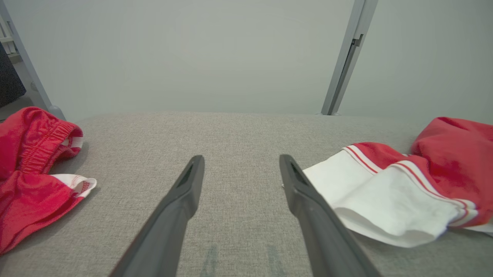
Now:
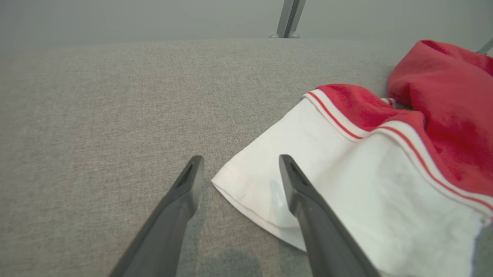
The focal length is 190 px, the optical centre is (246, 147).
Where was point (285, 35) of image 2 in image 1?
[329, 113]
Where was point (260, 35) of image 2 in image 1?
[307, 114]
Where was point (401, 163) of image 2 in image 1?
[405, 181]
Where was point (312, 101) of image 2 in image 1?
[348, 151]
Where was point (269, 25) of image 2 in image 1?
[315, 107]
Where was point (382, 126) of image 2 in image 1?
[394, 163]
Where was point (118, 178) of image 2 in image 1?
[228, 177]
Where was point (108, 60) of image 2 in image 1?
[216, 120]
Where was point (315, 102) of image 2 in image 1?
[350, 152]
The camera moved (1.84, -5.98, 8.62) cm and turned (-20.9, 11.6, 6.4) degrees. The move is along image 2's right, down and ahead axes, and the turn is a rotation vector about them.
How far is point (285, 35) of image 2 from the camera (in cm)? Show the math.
Same point in image 1: (329, 113)
Lens distortion: small
Corrected for the turn = (329, 113) rotated by (20.9, -11.6, -6.4) degrees = (286, 30)
Shift in y = 30 - 35 = -5 px, too small to triangulate
Depth by eye ≈ 58.4 cm
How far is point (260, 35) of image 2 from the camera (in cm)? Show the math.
Same point in image 1: (307, 114)
Lens distortion: small
Corrected for the turn = (307, 114) rotated by (20.9, -11.6, -6.4) degrees = (264, 32)
Shift in x = 264 - 260 = 4 px, too small to triangulate
Depth by eye ≈ 54.9 cm
